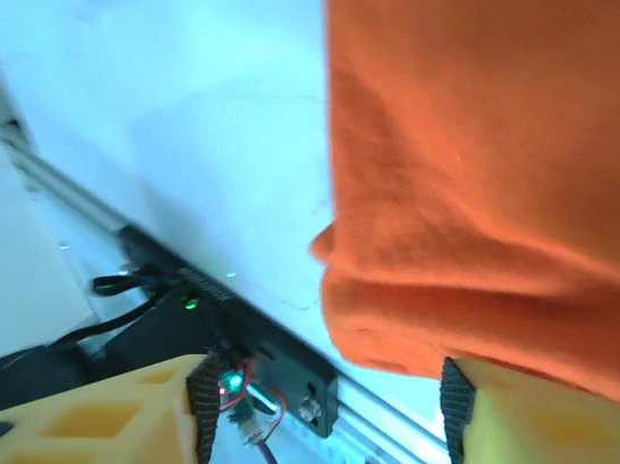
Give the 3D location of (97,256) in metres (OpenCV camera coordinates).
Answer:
(-0.202, 0.023, 0.434)

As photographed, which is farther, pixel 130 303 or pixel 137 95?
pixel 130 303

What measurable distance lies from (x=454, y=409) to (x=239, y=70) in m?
0.128

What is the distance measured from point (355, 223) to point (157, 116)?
0.407ft

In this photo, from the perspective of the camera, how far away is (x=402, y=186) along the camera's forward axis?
13.3 cm

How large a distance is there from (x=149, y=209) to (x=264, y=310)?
4.05 inches

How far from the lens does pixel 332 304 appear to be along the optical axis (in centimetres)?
17.3

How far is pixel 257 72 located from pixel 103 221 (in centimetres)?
26.2

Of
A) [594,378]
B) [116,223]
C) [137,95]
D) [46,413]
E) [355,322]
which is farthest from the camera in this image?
[116,223]

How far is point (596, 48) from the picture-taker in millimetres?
83

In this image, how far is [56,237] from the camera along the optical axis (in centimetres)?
51.3

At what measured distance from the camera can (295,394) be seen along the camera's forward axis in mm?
269

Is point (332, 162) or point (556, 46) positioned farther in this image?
point (332, 162)

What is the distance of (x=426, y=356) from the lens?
0.168 metres

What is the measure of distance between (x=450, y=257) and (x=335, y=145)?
4.8 centimetres

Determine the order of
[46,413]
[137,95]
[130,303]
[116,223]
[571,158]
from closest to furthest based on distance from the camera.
[46,413], [571,158], [137,95], [116,223], [130,303]

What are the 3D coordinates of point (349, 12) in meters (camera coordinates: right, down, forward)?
(0.010, -0.056, 0.111)

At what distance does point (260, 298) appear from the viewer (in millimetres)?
248

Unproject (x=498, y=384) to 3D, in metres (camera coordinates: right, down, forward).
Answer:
(0.032, 0.026, 0.076)

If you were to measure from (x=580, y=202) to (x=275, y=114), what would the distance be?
0.332 ft

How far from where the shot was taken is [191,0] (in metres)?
0.157

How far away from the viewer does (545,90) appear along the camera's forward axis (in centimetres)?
9.2

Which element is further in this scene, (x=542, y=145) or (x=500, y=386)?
(x=542, y=145)
